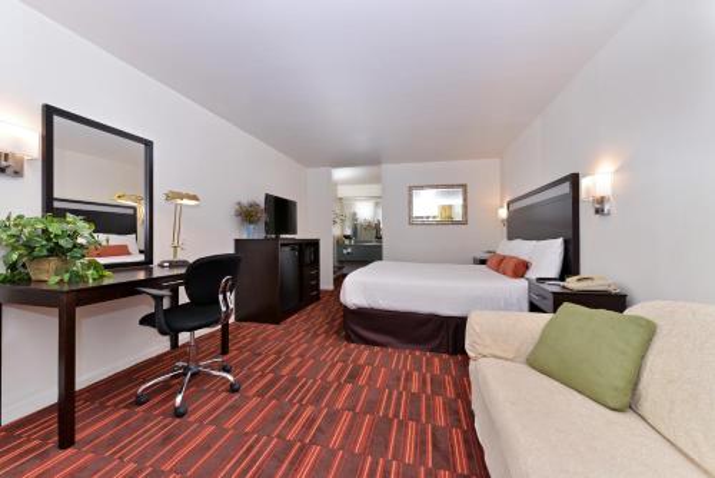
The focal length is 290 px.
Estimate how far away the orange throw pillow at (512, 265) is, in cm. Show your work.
Endpoints: (501, 263), (526, 272)
True span ≈ 28.3 cm
Span in pixels = √((526 − 501)² + (272 − 263)²) = 27 px
Depth = focal length × true span ÷ span in pixels = 290 × 28.3 ÷ 27 = 304.0 cm
